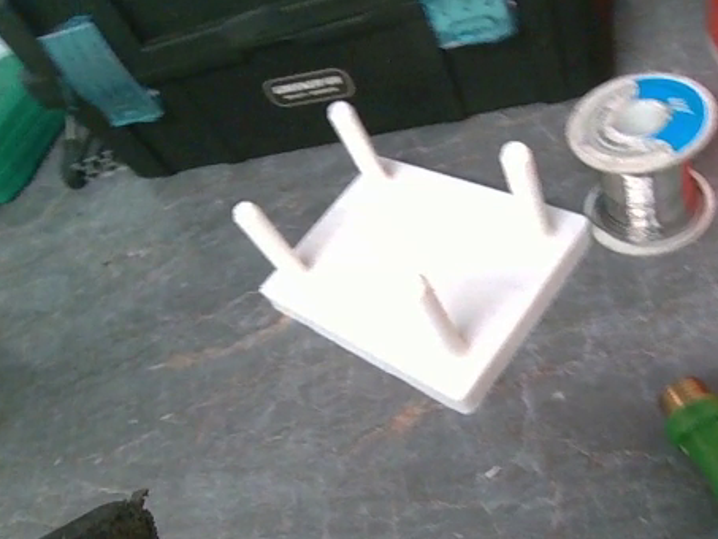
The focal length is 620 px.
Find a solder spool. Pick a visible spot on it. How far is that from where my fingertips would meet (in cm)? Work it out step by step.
Where the fingertips would meet: pixel (431, 526), depth ≈ 9.6 cm
Solder spool: pixel (639, 127), depth ≈ 27.7 cm
Ahead = object depth − fingertip depth = 27.7 − 9.6 = 18.1 cm
Right of the fingertips ≈ 9.6 cm
Down from the fingertips ≈ -11.7 cm
Straight-line distance = √(ahead² + right² + down²) = √(18.1² + 9.6² + (-11.7)²) = 23.6 cm
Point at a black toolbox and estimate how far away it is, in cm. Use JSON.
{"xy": [248, 30], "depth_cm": 35.1}
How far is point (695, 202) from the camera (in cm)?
30.6
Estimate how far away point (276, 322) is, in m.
0.372
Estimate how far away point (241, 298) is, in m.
0.395
